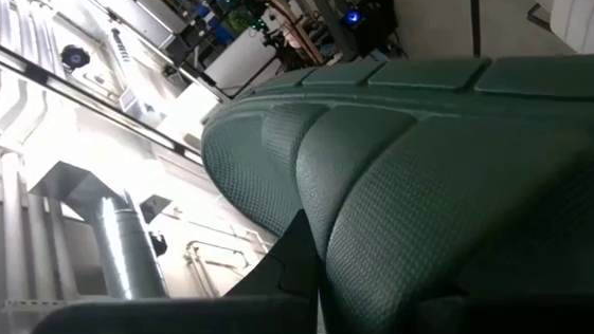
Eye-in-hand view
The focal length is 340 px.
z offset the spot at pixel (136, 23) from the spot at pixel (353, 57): 1.26m
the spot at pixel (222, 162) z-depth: 0.14m
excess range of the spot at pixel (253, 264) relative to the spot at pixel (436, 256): 4.11m
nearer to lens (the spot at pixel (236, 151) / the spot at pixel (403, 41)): the spot at pixel (236, 151)
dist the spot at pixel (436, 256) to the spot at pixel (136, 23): 5.64m
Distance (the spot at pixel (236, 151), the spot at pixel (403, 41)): 4.01m
